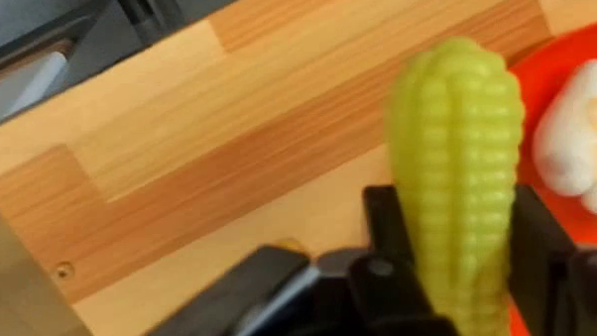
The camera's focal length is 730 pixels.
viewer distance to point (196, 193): 11.5in
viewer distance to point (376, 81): 11.2in
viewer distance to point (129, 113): 10.8in
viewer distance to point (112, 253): 11.7in
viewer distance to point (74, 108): 10.6in
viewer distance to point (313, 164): 11.5in
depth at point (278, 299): 4.5in
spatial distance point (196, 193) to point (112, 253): 1.7in
